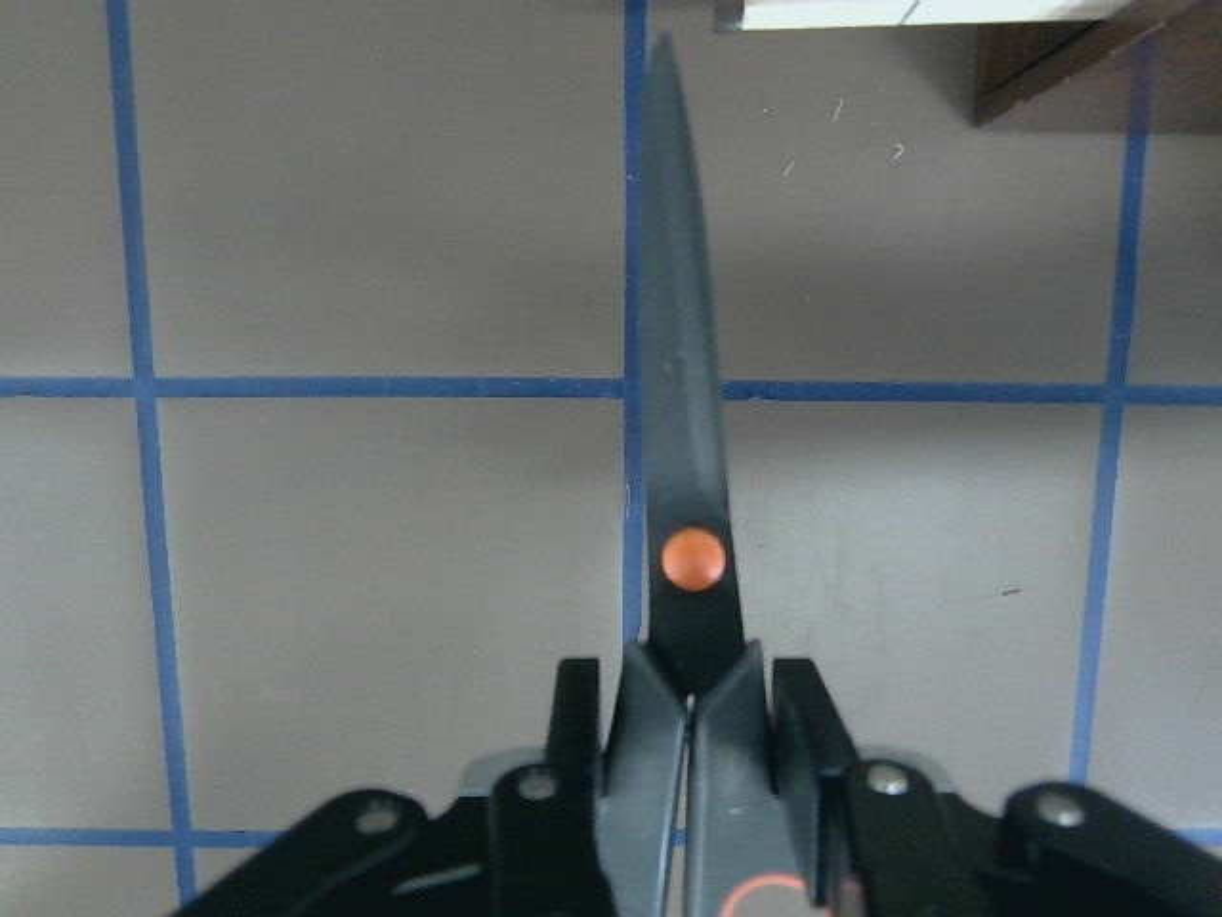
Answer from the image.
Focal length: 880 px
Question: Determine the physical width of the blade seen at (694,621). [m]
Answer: 0.01 meters

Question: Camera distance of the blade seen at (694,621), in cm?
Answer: 14 centimeters

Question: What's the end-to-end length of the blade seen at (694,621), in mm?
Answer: 102 millimeters

